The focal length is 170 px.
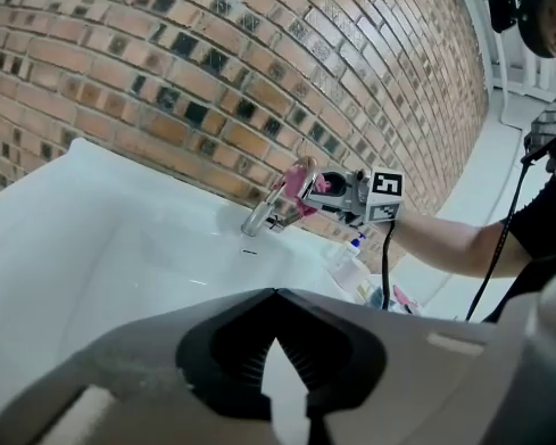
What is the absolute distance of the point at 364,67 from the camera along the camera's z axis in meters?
0.355

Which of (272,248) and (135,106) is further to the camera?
(272,248)

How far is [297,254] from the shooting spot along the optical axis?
1.856 ft

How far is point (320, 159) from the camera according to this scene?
1.623 feet

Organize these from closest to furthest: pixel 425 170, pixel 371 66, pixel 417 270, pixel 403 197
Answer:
pixel 403 197
pixel 371 66
pixel 425 170
pixel 417 270

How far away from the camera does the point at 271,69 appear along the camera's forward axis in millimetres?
306

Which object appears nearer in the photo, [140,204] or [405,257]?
[140,204]

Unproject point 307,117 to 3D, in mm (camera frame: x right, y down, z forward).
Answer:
(82, -277, 404)

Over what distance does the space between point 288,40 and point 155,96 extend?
1.097ft

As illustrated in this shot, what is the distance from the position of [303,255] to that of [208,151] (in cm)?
43.2

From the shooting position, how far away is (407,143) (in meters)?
0.581

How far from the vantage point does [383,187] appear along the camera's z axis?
272 mm

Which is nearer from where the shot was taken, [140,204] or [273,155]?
[140,204]

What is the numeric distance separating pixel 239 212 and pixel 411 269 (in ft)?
4.629

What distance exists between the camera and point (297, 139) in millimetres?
433

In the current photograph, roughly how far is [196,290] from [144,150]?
1.112ft

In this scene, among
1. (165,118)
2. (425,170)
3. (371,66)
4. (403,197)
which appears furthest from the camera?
(425,170)

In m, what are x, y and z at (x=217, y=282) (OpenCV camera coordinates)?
(-0.127, 0.132, 0.352)

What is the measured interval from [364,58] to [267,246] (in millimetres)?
629

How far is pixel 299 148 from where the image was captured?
17.75 inches

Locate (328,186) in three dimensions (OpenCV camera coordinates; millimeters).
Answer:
(103, -73, 341)

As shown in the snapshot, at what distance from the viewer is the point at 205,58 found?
0.248 meters

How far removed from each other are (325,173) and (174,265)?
0.355 m
